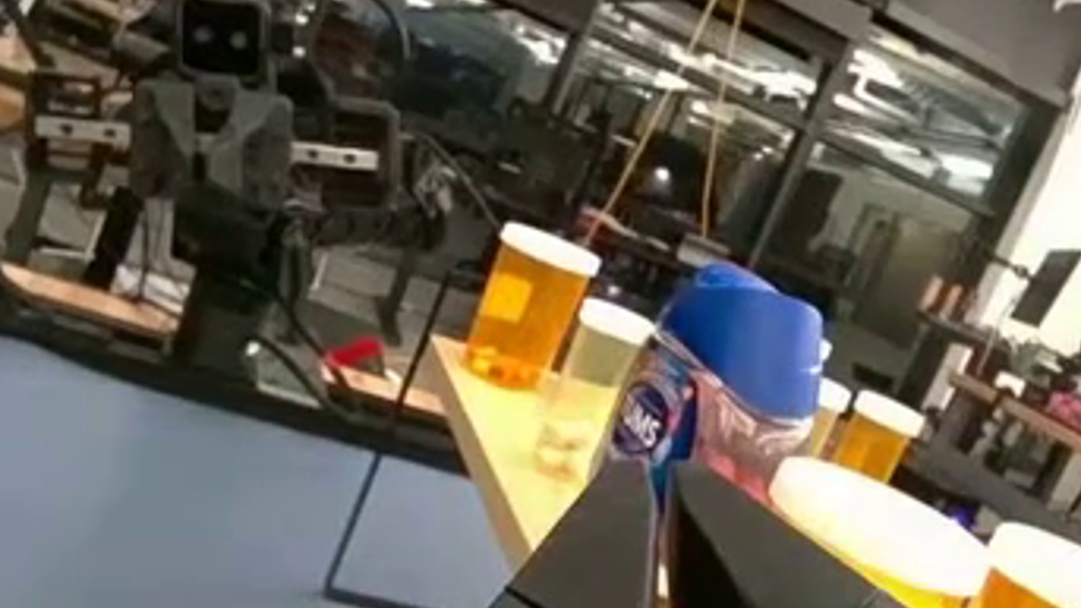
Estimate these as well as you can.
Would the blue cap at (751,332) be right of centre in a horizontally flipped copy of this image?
no
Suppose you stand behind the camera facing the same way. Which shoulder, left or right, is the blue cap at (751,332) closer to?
right
